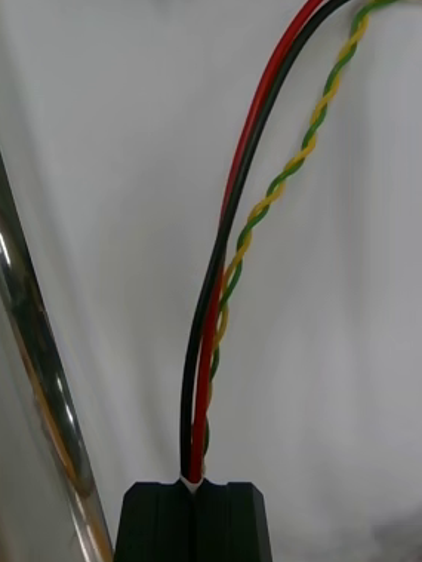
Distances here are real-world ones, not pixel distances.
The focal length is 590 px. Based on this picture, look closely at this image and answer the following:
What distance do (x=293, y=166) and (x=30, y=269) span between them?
0.062 m

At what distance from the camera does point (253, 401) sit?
0.449 ft

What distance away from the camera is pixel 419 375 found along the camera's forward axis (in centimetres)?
12.9

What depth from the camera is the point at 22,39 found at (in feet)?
0.365

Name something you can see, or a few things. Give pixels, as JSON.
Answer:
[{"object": "cables", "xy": [246, 233]}]

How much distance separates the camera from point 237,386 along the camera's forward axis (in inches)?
5.35

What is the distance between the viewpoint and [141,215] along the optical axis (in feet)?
0.402

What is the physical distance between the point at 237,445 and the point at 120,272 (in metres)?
0.050

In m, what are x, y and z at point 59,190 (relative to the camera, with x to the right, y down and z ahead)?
(-0.032, -0.019, 0.123)

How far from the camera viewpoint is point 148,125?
115mm

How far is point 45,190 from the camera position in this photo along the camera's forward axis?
0.123 m

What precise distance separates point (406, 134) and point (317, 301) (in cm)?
3.9

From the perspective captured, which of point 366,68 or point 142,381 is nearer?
point 366,68

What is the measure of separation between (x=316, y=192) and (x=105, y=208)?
4.4 centimetres

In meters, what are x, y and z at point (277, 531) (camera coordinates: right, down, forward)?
(0.016, 0.061, 0.150)

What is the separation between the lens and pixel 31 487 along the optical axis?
13.5cm
